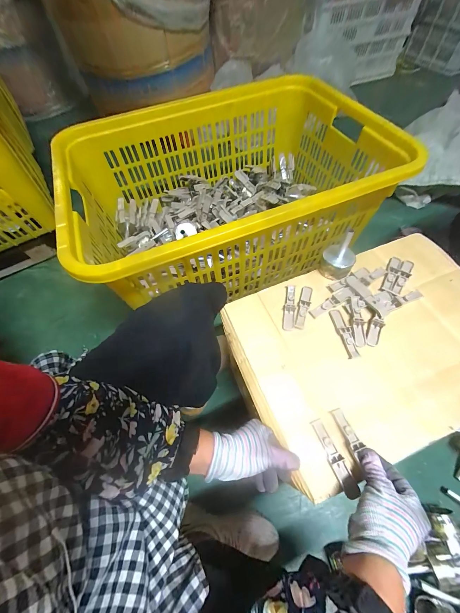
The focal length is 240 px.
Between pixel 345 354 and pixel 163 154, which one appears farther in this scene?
pixel 163 154

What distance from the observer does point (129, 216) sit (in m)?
0.783

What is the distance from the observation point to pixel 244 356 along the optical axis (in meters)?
0.441

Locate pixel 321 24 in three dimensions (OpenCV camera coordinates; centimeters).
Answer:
(48.6, -150.7, 127.7)

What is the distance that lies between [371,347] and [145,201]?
0.838m

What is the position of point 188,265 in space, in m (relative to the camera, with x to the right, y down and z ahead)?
(-0.089, -0.089, 0.512)

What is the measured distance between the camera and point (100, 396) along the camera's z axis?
27.8 centimetres

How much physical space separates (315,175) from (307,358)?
74.1 cm

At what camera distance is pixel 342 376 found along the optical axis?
41.8 cm

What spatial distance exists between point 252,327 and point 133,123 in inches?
26.92

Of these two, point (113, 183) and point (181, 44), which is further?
point (181, 44)

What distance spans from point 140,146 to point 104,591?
0.932 meters

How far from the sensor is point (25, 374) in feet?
0.822

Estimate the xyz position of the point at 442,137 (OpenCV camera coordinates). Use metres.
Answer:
(0.944, -0.750, 1.062)

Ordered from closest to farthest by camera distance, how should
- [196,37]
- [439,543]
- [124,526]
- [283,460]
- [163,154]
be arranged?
[124,526], [283,460], [439,543], [163,154], [196,37]

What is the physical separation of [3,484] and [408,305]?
0.592 metres

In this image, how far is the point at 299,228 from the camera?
1.866ft

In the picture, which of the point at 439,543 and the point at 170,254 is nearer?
the point at 170,254

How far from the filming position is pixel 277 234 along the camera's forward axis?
0.554m

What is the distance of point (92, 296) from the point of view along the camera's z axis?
0.859 metres

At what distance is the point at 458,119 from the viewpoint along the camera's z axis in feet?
3.819

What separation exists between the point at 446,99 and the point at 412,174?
1.403 m

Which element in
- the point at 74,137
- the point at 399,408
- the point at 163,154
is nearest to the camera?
the point at 399,408
